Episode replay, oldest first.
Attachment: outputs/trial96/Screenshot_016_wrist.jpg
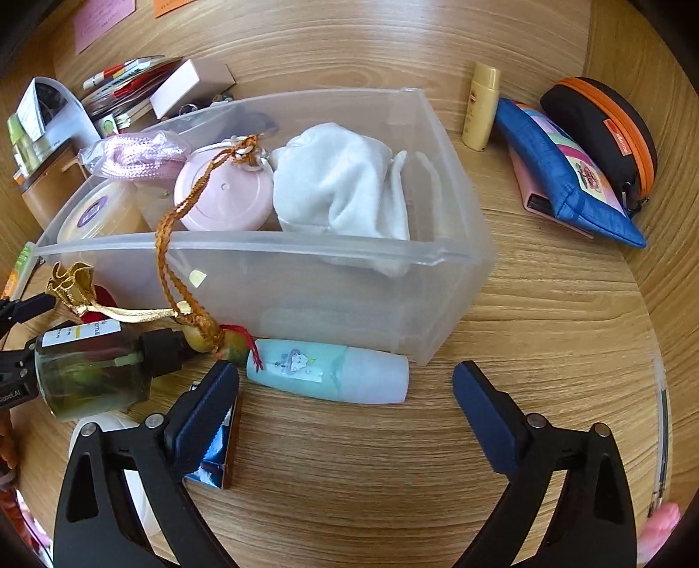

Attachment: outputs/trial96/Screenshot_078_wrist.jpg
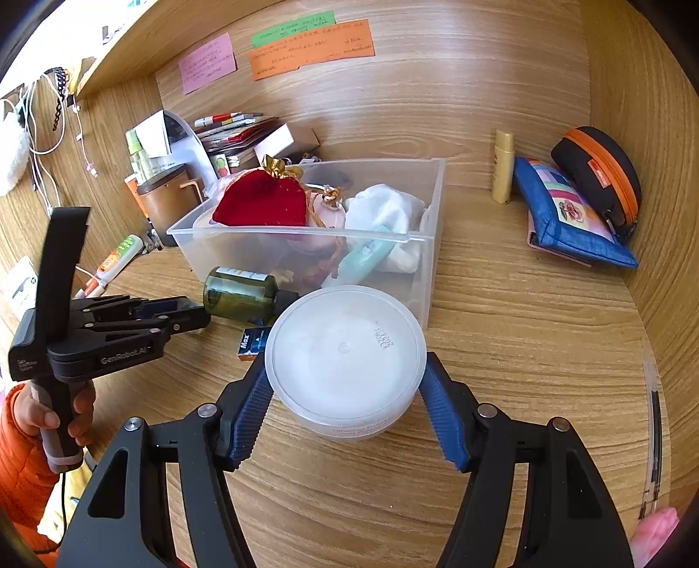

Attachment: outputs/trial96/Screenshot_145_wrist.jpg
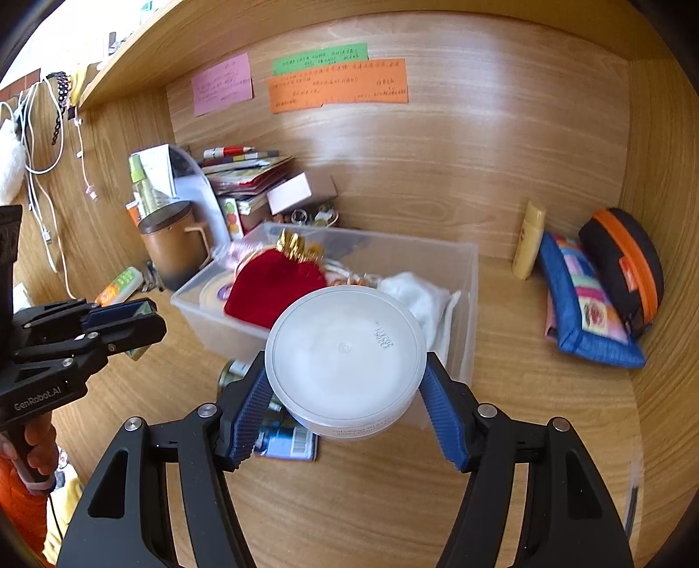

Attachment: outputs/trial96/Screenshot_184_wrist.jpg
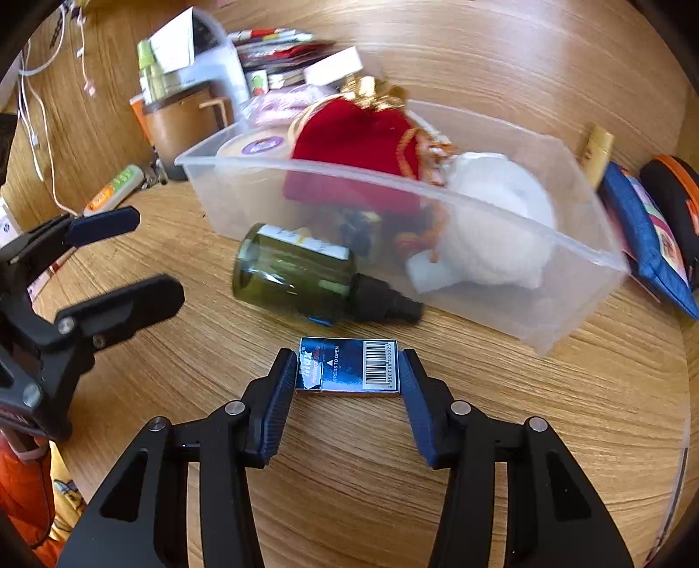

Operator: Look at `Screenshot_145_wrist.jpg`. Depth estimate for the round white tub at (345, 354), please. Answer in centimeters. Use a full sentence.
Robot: As far as I can tell, the round white tub at (345, 354) is 10.1 cm from the camera.
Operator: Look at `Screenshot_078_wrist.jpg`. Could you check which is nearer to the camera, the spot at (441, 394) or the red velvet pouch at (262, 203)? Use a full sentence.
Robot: Comparing the spot at (441, 394) with the red velvet pouch at (262, 203), the nearer to the camera is the spot at (441, 394).
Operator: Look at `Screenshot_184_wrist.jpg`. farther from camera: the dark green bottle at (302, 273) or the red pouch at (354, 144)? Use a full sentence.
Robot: Comparing the dark green bottle at (302, 273) with the red pouch at (354, 144), the object at greater depth is the red pouch.
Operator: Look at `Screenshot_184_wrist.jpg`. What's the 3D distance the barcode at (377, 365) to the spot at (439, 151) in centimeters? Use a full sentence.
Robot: Measured point to point, the barcode at (377, 365) and the spot at (439, 151) are 12.7 cm apart.
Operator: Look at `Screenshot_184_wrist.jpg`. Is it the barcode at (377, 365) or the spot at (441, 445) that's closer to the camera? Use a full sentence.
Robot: Looking at the barcode at (377, 365) and the spot at (441, 445), the camera sits closer to the spot at (441, 445).
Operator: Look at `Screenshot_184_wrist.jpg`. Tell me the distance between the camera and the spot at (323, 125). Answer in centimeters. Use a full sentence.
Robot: The distance from the camera to the spot at (323, 125) is 12.9 cm.
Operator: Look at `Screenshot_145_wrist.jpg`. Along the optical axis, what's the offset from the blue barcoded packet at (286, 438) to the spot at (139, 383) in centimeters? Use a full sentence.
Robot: Seen from the camera, the spot at (139, 383) lies further off than the blue barcoded packet at (286, 438) by about 4.6 cm.
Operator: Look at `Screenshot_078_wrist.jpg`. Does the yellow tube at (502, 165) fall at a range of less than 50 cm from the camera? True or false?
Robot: True.
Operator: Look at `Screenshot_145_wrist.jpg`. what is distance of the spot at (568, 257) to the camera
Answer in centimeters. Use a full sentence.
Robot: The range from the camera to the spot at (568, 257) is 22.3 cm.
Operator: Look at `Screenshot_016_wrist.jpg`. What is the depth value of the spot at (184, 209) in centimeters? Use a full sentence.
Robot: Measured from the camera, the spot at (184, 209) is 7.8 cm away.
